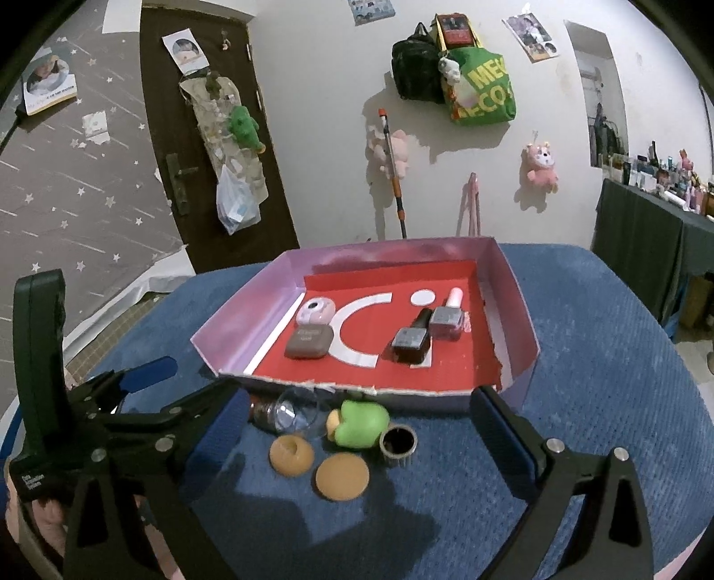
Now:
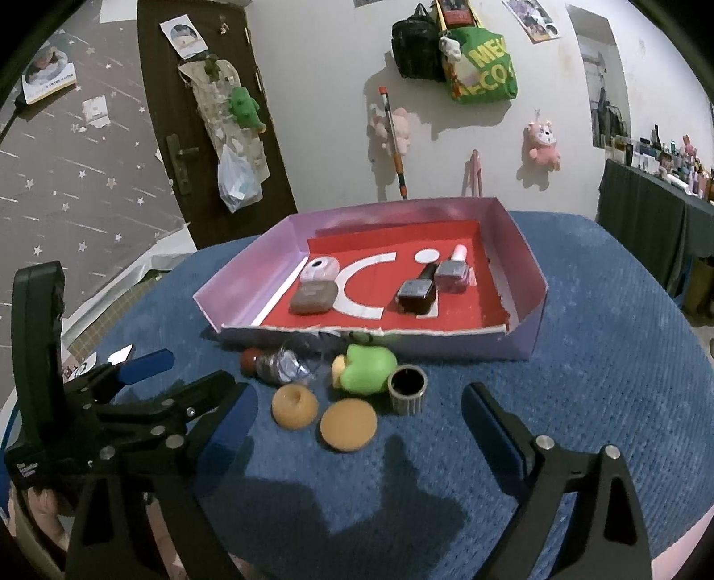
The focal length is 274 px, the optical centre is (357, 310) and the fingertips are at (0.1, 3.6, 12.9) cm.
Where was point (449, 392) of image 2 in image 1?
[439, 445]
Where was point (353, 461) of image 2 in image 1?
[346, 508]
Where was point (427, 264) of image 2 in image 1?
[423, 309]
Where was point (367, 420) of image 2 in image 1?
[360, 473]
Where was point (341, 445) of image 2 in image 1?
[335, 495]
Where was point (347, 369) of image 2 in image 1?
[341, 426]
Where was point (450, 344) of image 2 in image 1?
[440, 402]
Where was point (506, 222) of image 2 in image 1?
[502, 266]
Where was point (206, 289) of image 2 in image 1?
[202, 332]
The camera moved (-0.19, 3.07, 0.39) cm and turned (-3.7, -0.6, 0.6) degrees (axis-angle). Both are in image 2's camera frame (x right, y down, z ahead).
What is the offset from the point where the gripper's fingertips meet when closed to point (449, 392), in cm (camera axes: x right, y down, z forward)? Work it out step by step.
Match in image 1: (439, 445)
Lens distortion: too large to triangulate
Depth ≈ 18.7 cm
Right of the camera ≈ 6.7 cm
Down from the camera ≈ 6.0 cm
From the fingertips = (right, down, depth) - fingertips = (6.7, 6.0, 18.7) - (0.1, 3.6, 12.9) = (6.6, 2.4, 5.8) cm
Between the fingers? no
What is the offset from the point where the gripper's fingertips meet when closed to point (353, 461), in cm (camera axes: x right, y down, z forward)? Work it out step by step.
Match in image 1: (346, 508)
Lens distortion: too large to triangulate
Depth ≈ 16.1 cm
Right of the camera ≈ -0.3 cm
Down from the camera ≈ 9.9 cm
From the fingertips = (right, down, depth) - fingertips = (-0.3, 9.9, 16.1) - (0.1, 3.6, 12.9) = (-0.4, 6.3, 3.2) cm
Between the fingers? no
